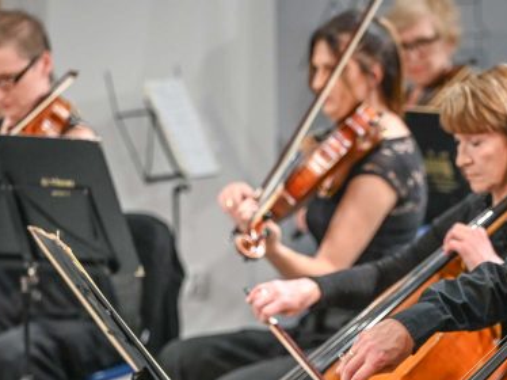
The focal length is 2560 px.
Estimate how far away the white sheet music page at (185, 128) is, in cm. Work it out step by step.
Edge pixels: (160, 78), (202, 178)
True span ~ 37.5 cm
Span in the image = sqrt((202 - 160)**2 + (178 - 78)**2) = 108 px
Distance = focal length * true span / span in the image = 2560 * 37.5 / 108 = 888.9 cm
